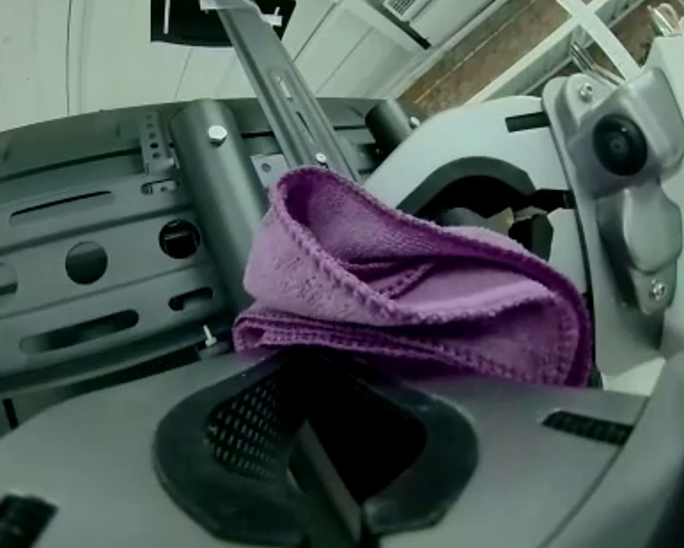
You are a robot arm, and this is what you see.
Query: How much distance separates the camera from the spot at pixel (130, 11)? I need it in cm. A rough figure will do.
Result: about 64 centimeters
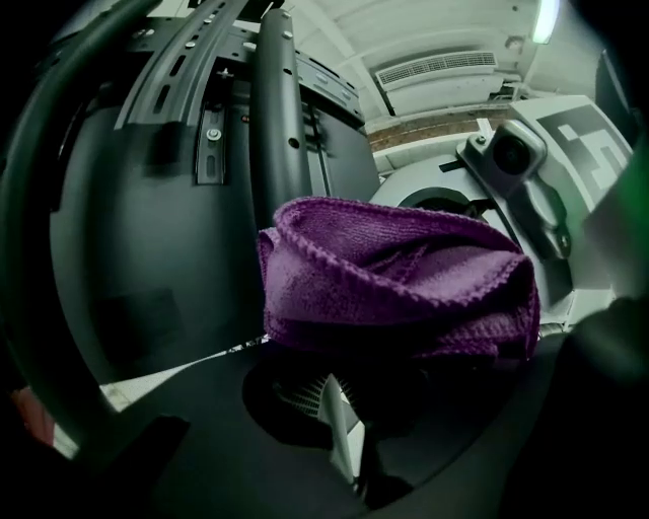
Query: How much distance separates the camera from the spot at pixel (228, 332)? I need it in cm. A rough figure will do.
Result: about 14 centimeters
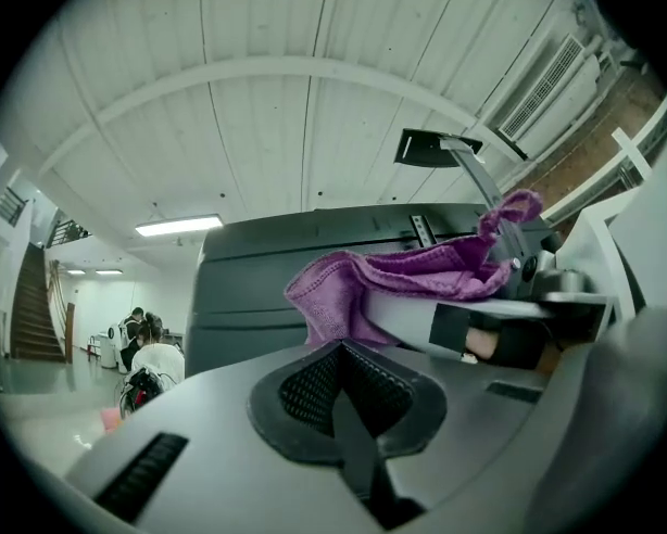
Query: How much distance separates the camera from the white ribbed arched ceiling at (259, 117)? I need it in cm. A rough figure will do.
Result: about 92 centimeters
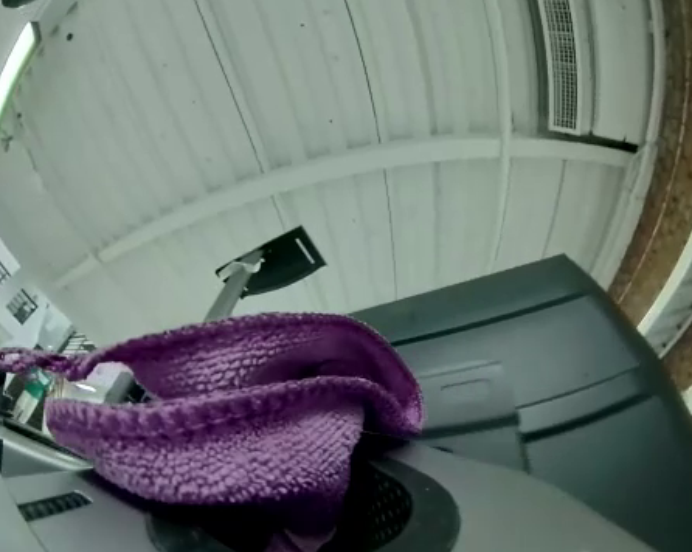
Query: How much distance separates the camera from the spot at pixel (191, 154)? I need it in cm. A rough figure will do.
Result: about 127 centimeters
